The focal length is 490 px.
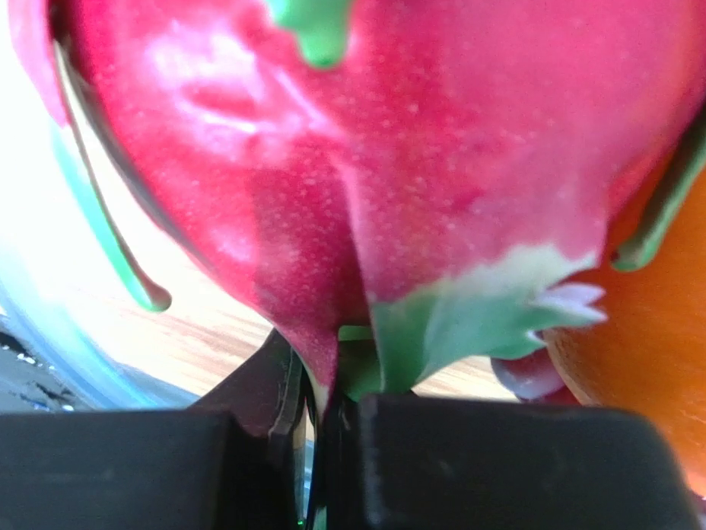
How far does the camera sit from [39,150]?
0.194 metres

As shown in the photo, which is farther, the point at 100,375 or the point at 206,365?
the point at 100,375

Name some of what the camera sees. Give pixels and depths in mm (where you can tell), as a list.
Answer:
- orange (702,366)
- dragon fruit (348,161): 65 mm

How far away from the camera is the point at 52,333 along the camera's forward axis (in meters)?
0.289

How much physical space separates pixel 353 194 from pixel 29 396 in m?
0.396

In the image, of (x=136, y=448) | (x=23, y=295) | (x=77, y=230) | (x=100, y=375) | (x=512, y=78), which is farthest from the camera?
(x=100, y=375)

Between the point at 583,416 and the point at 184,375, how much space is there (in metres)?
0.278

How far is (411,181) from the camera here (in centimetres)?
6.6

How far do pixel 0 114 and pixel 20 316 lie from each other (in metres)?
0.151

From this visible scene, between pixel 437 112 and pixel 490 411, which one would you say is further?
pixel 437 112

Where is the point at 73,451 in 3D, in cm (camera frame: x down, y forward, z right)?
(1.2, 3.1, -1.9)

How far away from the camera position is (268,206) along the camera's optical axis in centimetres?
7.1

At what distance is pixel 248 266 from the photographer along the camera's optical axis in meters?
0.077

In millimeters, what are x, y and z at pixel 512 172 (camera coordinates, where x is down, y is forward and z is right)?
(-12, 67, 21)

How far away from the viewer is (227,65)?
62mm

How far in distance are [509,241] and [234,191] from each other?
4.1 centimetres

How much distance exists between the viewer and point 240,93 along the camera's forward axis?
2.49 inches

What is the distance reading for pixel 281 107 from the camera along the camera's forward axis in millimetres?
63
